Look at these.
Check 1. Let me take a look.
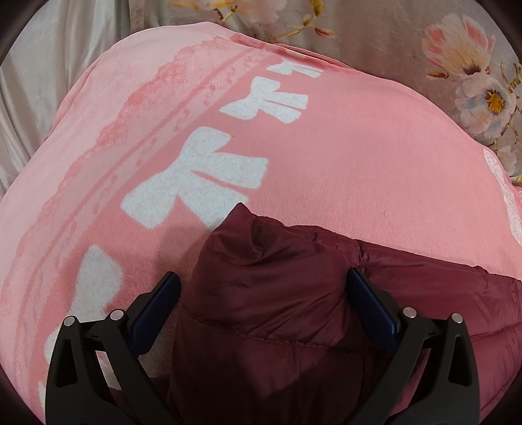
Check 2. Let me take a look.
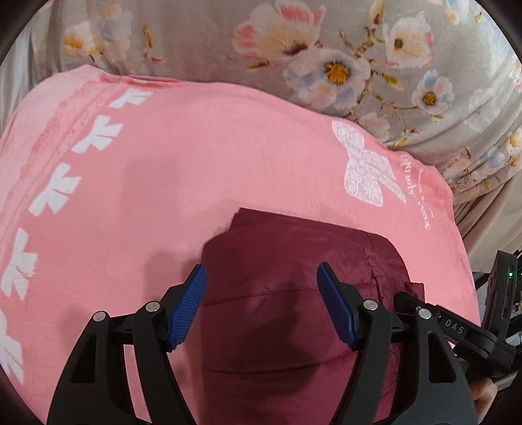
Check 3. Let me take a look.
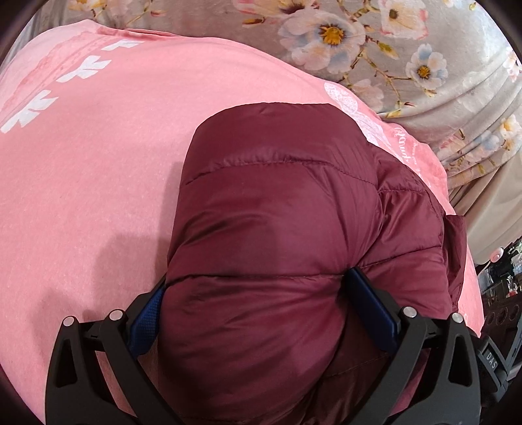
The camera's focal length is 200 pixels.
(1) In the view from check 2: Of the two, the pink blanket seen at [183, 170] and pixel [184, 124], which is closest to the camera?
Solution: the pink blanket seen at [183, 170]
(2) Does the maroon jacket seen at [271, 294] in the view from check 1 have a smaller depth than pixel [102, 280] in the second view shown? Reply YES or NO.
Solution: YES
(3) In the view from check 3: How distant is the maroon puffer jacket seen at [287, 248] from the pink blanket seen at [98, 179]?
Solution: 0.150 m
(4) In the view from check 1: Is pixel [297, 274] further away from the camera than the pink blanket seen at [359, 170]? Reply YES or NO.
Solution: NO
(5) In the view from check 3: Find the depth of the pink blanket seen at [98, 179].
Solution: 0.120 m
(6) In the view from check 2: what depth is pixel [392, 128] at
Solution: 0.497 m
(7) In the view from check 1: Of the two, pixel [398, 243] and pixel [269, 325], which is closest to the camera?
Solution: pixel [269, 325]
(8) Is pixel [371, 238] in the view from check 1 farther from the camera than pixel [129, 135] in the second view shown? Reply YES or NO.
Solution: NO
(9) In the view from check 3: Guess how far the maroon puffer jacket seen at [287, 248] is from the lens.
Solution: 0.083 m
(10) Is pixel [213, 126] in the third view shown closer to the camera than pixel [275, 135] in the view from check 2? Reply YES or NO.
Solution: YES
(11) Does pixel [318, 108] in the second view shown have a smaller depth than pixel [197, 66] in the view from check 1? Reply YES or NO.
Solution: NO
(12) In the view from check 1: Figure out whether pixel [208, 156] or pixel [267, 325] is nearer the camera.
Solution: pixel [267, 325]
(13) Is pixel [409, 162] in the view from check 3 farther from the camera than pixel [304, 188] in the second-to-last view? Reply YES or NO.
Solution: YES
